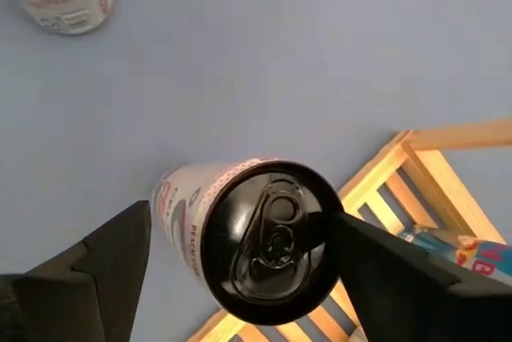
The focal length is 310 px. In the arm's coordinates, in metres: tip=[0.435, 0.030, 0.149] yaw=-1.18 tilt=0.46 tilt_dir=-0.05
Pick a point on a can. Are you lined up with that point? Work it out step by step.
Can: at (239, 212)
Going straight down, the gripper lands at: (253, 226)
Offset right in the picture ≈ -0.007 m
Offset up in the picture ≈ 0.005 m
Picture right, in the arm's axes = (cos(yaw), sin(yaw)) = (cos(-1.18), sin(-1.18)) = (0.381, -0.925)
Picture up, in the arm's axes = (-sin(yaw), cos(yaw)) = (0.925, 0.381)
Move = offset right × picture right + offset up × picture up = -0.007 × (0.381, -0.925) + 0.005 × (0.925, 0.381) = (0.002, 0.008) m
Goal = tip + move = (0.435, 0.030) + (0.002, 0.008) = (0.437, 0.038) m
Length of the move = √(0.002² + 0.008²) = 0.008 m
Lined up (within 0.02 m)? 0.008 < 0.02, so yes
